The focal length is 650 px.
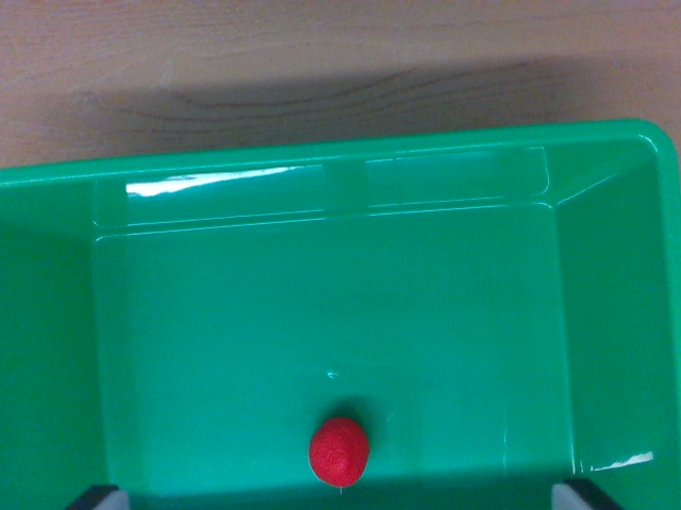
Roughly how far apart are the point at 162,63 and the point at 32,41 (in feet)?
0.183

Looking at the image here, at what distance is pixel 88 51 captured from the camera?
28.0cm

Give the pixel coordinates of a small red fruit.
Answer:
(341, 452)

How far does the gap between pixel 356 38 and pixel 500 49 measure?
0.061 meters

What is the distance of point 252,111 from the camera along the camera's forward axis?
281 millimetres

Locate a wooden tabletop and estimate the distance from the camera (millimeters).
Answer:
(319, 53), 278 millimeters

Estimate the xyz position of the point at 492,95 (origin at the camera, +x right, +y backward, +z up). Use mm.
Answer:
(62, -277, 71)

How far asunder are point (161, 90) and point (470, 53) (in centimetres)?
13.3

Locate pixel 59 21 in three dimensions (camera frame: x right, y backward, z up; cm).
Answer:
(-12.2, -28.0, 10.2)

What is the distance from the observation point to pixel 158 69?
0.280m

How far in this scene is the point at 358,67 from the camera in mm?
278

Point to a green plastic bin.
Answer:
(319, 170)

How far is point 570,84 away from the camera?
276 millimetres

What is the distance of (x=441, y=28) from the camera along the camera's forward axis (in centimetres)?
27.6

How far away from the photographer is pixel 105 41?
0.919 feet

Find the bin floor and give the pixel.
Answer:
[319,308]

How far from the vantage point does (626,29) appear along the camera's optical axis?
0.274 m

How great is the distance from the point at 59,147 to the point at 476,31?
0.606 feet
